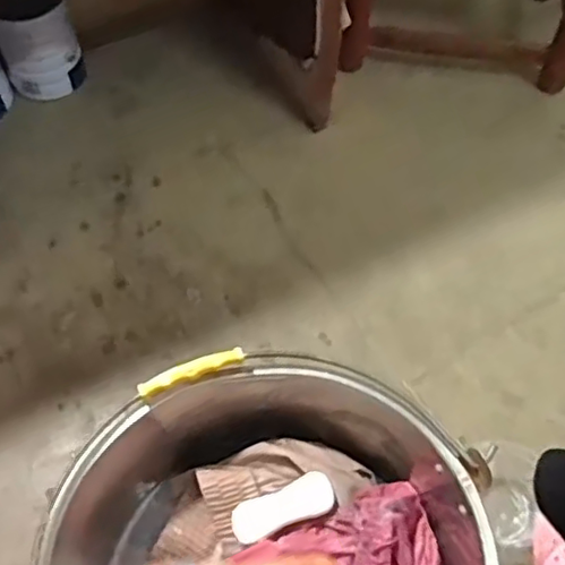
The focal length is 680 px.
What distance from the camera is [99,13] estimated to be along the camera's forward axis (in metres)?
1.191

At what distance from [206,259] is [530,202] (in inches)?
19.16

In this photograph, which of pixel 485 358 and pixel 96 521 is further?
pixel 485 358

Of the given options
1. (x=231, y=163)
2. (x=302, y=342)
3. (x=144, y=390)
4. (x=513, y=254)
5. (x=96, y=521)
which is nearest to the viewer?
(x=144, y=390)

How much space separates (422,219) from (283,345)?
0.299 meters

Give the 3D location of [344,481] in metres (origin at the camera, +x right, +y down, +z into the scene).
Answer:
(0.054, 0.175, 0.588)

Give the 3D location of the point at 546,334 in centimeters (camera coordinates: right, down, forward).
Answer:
(34.6, 7.2, 90.5)

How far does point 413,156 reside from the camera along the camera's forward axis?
1.063 meters

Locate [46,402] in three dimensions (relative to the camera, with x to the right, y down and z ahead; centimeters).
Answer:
(-30.6, 15.8, 87.3)

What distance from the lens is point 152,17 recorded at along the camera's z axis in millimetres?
1205

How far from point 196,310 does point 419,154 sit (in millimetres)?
421

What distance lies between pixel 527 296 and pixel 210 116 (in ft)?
1.896

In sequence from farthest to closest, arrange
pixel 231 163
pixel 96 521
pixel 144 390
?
pixel 231 163 → pixel 96 521 → pixel 144 390

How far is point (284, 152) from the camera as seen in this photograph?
1.117 metres

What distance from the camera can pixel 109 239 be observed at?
102.0 cm

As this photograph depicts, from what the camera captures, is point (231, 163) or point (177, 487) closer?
point (177, 487)

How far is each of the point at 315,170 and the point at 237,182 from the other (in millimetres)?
125

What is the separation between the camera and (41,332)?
0.906 meters

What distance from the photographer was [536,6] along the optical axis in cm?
128.1

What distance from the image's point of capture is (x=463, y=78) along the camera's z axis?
110.0 centimetres

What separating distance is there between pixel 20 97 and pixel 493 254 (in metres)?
0.810

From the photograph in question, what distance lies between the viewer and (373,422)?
645 mm

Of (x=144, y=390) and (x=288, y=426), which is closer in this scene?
(x=144, y=390)
